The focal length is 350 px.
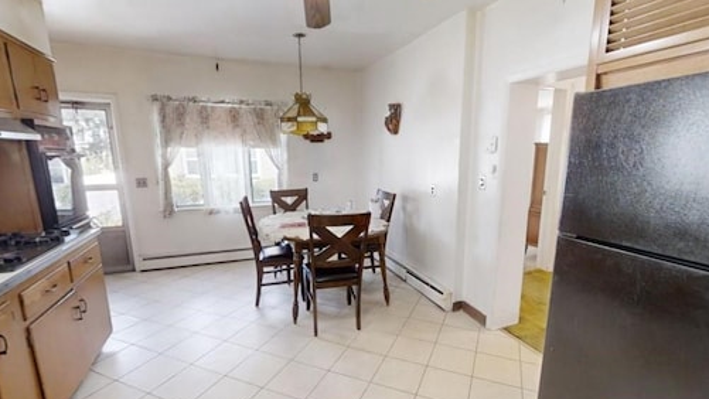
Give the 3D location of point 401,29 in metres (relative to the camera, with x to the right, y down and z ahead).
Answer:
(0.43, -1.52, 3.26)

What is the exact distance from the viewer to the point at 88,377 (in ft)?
7.55

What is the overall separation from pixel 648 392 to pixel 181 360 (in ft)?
8.62

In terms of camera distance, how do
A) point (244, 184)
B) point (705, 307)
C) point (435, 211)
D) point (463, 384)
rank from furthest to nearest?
point (244, 184) > point (435, 211) > point (463, 384) > point (705, 307)

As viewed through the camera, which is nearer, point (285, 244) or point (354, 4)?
point (354, 4)

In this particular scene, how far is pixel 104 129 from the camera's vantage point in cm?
416

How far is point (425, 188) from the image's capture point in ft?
11.5

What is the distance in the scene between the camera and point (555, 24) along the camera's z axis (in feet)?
6.88

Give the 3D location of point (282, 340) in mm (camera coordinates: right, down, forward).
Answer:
(-548, 1094, 2691)

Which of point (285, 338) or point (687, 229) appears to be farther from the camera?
point (285, 338)

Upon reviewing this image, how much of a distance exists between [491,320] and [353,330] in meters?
1.12

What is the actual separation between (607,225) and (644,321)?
323mm

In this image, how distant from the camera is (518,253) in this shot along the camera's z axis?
2685mm

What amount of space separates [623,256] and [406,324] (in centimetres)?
201

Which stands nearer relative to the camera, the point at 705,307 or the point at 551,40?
the point at 705,307

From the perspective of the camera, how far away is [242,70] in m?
4.51

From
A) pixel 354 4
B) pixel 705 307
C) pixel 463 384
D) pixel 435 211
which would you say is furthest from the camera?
pixel 435 211

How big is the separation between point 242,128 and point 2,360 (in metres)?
3.41

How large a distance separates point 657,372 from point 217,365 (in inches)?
94.5

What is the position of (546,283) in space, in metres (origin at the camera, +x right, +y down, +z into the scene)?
(2.09, 0.92, 3.64)

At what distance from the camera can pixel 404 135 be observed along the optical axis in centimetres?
389

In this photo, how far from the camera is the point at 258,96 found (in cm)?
460

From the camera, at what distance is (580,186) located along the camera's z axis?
1.25 meters
